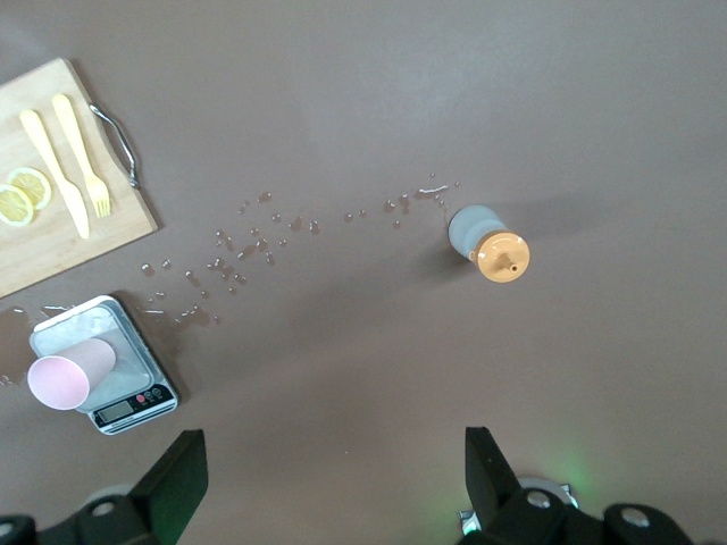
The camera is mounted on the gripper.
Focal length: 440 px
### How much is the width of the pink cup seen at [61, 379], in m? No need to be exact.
approx. 0.07 m

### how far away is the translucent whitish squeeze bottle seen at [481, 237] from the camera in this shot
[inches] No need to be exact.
approx. 19 in

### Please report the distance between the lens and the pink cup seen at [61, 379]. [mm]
approx. 549 mm

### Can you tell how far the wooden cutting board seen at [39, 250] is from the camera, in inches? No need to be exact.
approx. 24 in

